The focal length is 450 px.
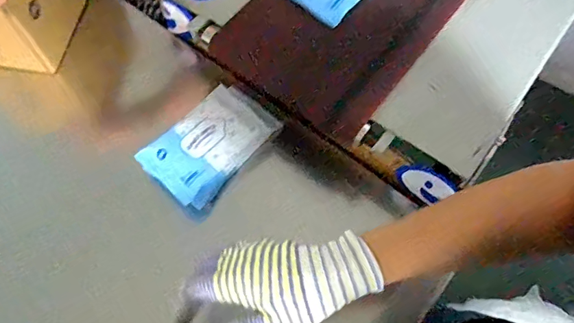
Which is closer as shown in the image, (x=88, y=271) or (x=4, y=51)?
(x=4, y=51)

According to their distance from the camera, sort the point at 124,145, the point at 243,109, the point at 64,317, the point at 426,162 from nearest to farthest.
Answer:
the point at 426,162, the point at 243,109, the point at 64,317, the point at 124,145

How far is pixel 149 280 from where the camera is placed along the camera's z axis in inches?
32.71

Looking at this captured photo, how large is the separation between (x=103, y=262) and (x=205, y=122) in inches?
17.13

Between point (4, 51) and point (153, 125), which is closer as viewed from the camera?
point (4, 51)

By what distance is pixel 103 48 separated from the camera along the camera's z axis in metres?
0.788

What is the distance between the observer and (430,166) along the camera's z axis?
484 millimetres

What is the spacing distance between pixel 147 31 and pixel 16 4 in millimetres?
301

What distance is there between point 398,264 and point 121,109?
0.560 m

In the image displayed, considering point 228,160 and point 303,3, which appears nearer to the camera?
point 228,160

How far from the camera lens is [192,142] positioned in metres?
0.514

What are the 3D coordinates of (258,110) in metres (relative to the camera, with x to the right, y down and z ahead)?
(-0.037, -0.066, 0.583)

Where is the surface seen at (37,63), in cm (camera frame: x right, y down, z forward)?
(-33.4, -13.1, 59.3)

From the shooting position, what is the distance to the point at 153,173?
1.659 ft

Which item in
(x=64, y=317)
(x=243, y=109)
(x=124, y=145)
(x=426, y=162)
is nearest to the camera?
(x=426, y=162)

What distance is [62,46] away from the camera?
61.9 cm

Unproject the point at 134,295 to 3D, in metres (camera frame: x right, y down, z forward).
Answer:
(-0.280, 0.248, 0.815)

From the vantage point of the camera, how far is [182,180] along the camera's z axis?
496 mm

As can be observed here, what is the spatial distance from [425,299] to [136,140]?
0.593 m

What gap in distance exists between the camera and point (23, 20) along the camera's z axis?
0.533 m

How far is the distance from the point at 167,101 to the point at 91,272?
341mm

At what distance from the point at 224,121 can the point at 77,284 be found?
468 millimetres

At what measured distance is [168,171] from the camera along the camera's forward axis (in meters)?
0.500
